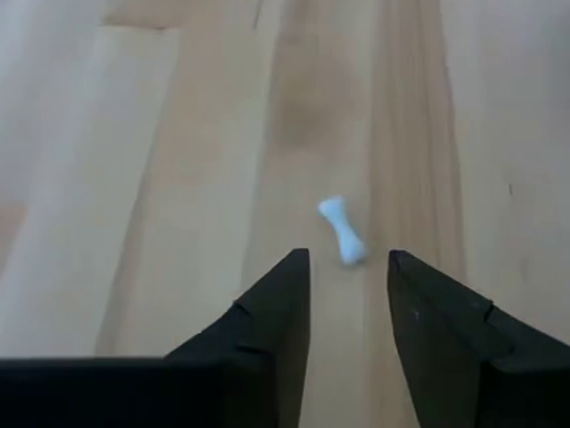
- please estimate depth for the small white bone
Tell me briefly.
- 16.1 centimetres, roughly.
